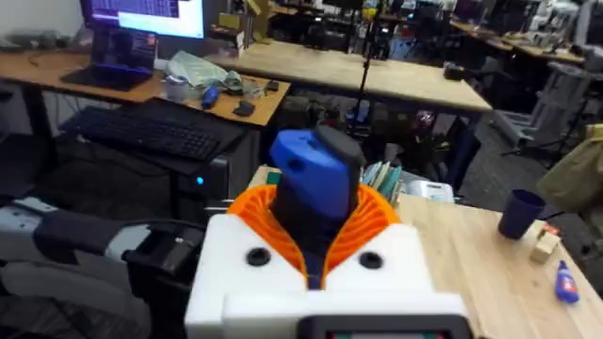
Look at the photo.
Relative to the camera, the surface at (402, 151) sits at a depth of 7.8 feet.
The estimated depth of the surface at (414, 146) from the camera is 7.7 feet.
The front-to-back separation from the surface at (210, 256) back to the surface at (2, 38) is 5.4 feet.
